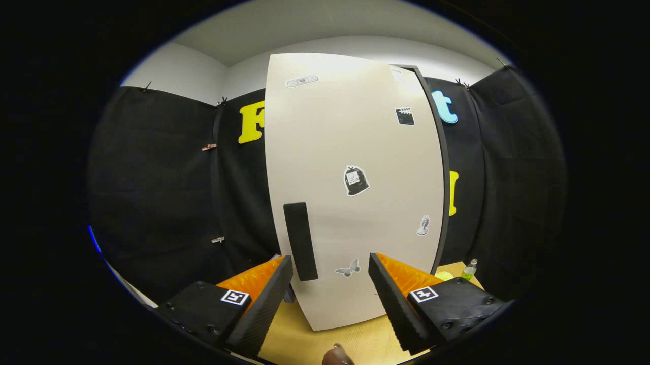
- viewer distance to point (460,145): 75.8 cm
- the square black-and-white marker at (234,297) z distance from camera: 6.4 cm
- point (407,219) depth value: 29.8 cm
